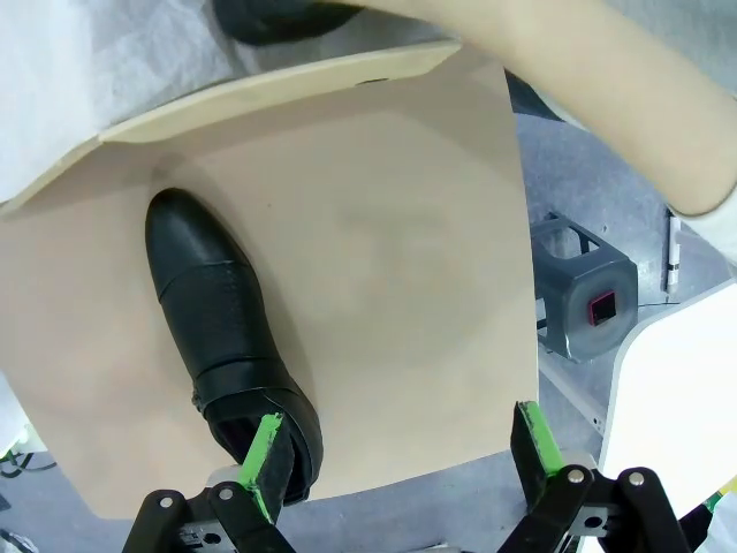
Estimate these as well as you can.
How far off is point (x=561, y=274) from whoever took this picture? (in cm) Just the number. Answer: 95.5
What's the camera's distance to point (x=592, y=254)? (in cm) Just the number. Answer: 97.9
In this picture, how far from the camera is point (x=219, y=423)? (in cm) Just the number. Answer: 28.4
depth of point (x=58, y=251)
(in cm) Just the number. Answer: 31.7
